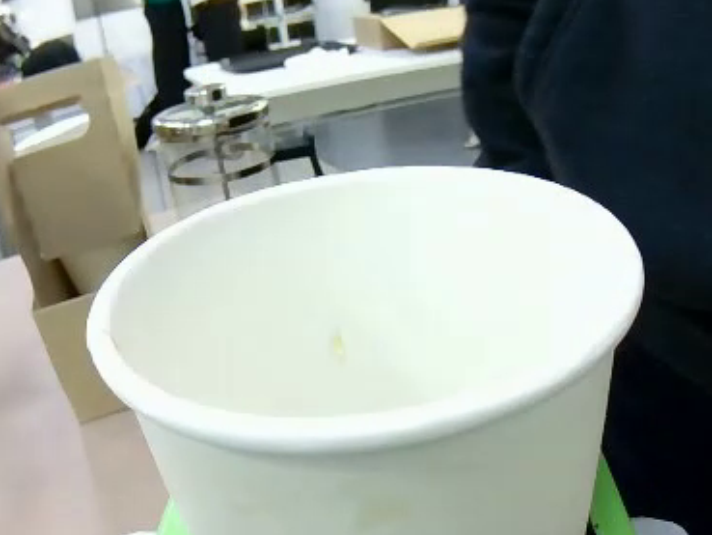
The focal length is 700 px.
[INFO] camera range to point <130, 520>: 37 centimeters
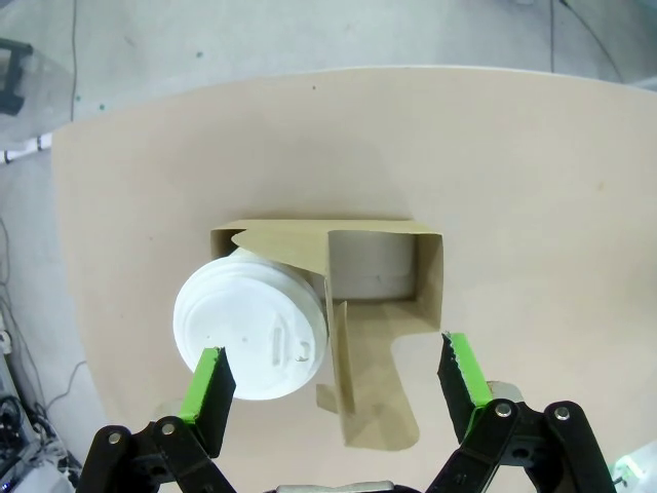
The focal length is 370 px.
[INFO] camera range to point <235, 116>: 34 centimeters
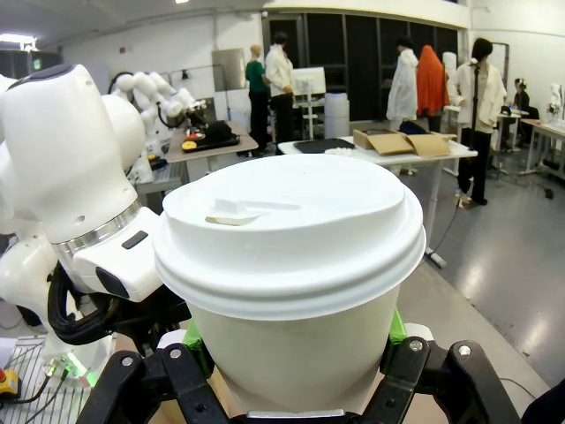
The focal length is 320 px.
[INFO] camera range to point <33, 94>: 16 centimeters
